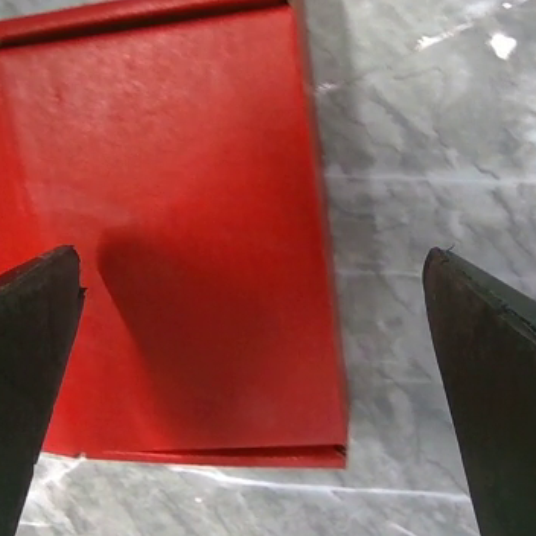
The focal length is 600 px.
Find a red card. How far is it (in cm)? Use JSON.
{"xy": [136, 131], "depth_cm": 15.1}
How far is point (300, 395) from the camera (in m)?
0.160
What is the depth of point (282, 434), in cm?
16.5
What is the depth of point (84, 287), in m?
0.163
